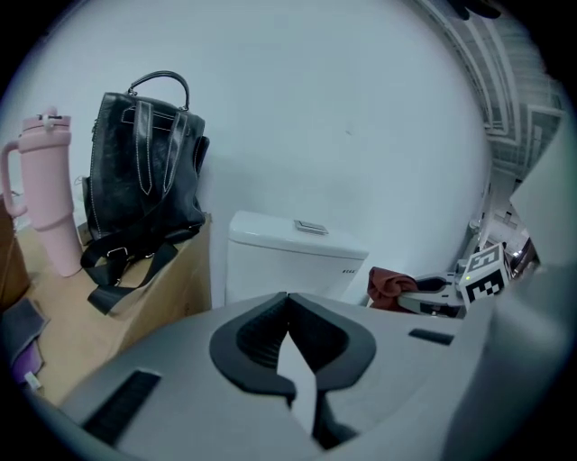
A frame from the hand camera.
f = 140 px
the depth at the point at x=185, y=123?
Approximately 8 inches.

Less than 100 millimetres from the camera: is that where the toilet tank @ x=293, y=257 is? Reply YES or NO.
NO

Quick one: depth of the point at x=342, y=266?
Depth: 13 inches.

